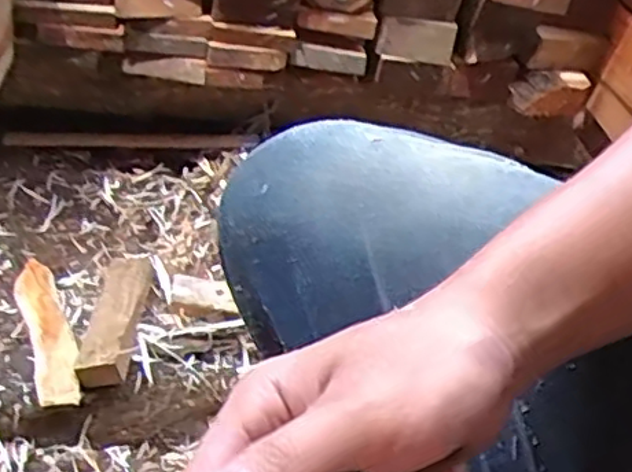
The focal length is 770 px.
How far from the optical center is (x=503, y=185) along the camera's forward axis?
0.364 metres

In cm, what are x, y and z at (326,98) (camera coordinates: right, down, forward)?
(1.7, -23.2, 129.4)

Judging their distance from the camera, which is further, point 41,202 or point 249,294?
point 41,202

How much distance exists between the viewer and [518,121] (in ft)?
4.494

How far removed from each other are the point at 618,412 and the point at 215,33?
975 mm

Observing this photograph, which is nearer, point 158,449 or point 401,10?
point 158,449

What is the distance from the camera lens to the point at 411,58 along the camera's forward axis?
1228 mm

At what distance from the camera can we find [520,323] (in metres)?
0.253

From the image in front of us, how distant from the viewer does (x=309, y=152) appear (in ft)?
1.262

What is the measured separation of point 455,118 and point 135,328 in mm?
670

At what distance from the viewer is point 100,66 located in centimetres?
123.8

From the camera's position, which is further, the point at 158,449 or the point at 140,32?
the point at 140,32

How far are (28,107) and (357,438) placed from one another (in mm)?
1285

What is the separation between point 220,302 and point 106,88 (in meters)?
0.466

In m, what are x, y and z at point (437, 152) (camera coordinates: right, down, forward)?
(0.060, -0.041, 0.379)

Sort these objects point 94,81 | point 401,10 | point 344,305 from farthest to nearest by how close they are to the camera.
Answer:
point 94,81 > point 401,10 > point 344,305

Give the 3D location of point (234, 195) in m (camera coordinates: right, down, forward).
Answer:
(-0.042, -0.021, 0.399)

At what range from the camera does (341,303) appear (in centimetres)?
36.0

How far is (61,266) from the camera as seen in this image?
1.170m

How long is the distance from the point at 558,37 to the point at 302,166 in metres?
0.990

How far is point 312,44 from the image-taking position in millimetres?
1178

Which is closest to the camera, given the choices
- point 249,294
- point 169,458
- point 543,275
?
point 543,275

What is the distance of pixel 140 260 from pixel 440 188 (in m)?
0.845
